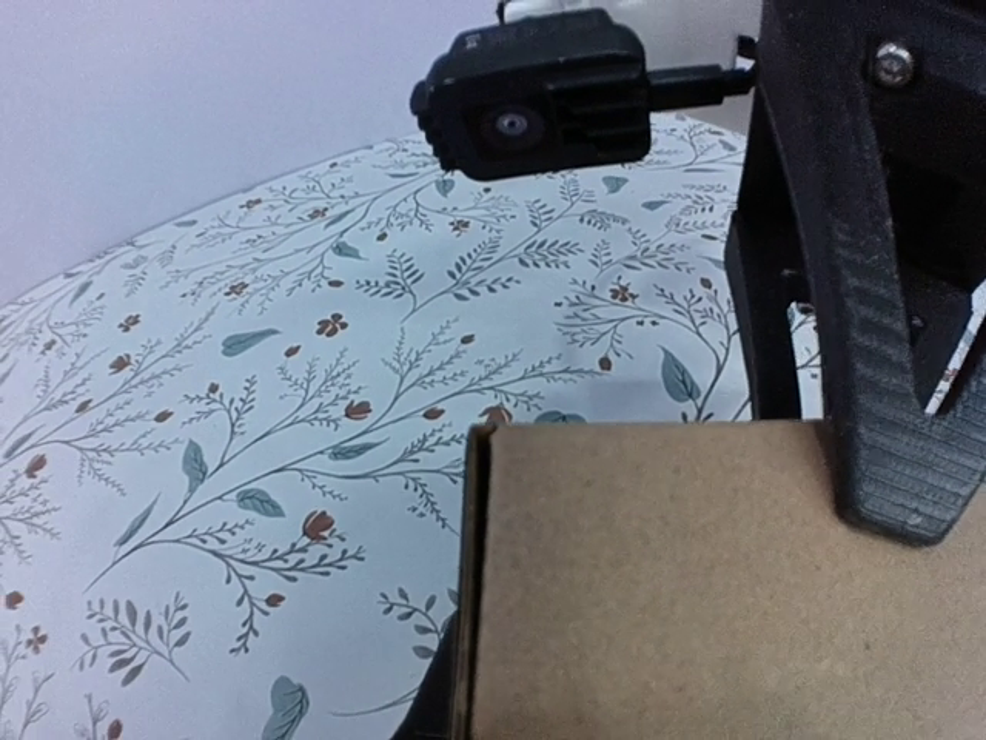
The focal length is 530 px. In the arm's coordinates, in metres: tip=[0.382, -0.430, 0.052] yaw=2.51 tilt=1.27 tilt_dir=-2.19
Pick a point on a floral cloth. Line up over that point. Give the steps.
Floral cloth: at (244, 393)
Spot straight below the gripper: (490, 633)
Offset right in the image ≈ -0.113 m
Offset up in the image ≈ 0.117 m
Image right, in the arm's axes = (cos(yaw), sin(yaw)) = (cos(2.51), sin(2.51)) = (-0.807, 0.590)
Image up, in the arm's axes = (-sin(yaw), cos(yaw)) = (-0.590, -0.807)
Move = offset right × image right + offset up × image up = -0.113 × (-0.807, 0.590) + 0.117 × (-0.590, -0.807) = (0.022, -0.161) m
New position = tip + move = (0.382, -0.430) + (0.022, -0.161) = (0.404, -0.591) m
Length of the move = √(0.022² + (-0.161)²) = 0.162 m
Lined up already (within 0.02 m)? 0.162 ≥ 0.02, so no
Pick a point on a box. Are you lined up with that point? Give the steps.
Box: at (666, 585)
Spot straight below the gripper: (490, 633)
Offset right in the image ≈ 0.021 m
Offset up in the image ≈ -0.013 m, after correcting for the viewing angle (in raw pixels, the point is above the landing spot)
Image right, in the arm's axes = (cos(yaw), sin(yaw)) = (cos(2.51), sin(2.51)) = (-0.807, 0.590)
Image up, in the arm's axes = (-sin(yaw), cos(yaw)) = (-0.590, -0.807)
Move = offset right × image right + offset up × image up = 0.021 × (-0.807, 0.590) + (-0.013) × (-0.590, -0.807) = (-0.009, 0.023) m
New position = tip + move = (0.382, -0.430) + (-0.009, 0.023) = (0.373, -0.407) m
Length of the move = √((-0.009)² + 0.023²) = 0.025 m
Lined up (within 0.02 m)? 0.025 ≥ 0.02, so no
